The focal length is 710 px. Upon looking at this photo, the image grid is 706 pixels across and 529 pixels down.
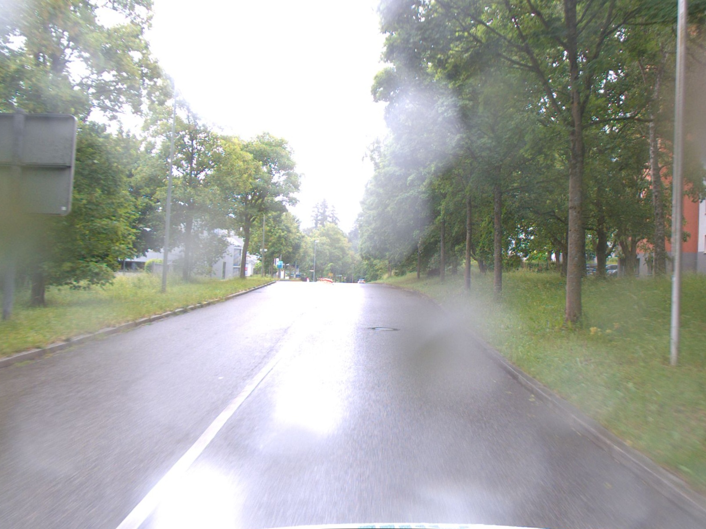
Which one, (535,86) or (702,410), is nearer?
(702,410)

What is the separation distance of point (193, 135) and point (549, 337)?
3169 centimetres

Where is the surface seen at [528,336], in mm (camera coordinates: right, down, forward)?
(3202, 1248, 12890)

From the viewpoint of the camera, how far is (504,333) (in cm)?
1356

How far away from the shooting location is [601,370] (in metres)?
8.99

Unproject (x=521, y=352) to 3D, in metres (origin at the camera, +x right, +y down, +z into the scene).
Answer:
(2.55, 1.27, 10.72)

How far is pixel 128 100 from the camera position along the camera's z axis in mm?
22091

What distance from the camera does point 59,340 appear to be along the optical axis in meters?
12.2

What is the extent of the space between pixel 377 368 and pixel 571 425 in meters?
3.80

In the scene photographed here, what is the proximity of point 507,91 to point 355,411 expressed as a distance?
11139mm

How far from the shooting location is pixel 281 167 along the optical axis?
51641 mm

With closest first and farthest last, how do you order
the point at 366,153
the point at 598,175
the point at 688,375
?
the point at 688,375, the point at 598,175, the point at 366,153

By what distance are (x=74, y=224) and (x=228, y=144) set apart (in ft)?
65.6

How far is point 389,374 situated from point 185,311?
456 inches

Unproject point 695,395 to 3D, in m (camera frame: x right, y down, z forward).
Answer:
(3.47, 1.27, 7.12)

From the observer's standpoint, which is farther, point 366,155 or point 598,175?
point 366,155

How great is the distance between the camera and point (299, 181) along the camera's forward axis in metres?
51.5

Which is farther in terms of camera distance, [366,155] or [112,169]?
[366,155]

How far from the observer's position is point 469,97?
2177 cm

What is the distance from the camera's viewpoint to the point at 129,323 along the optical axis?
16.2m

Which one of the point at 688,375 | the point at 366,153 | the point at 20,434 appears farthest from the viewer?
the point at 366,153

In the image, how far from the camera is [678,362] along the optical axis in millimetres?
8885

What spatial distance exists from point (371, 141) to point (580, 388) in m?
57.8
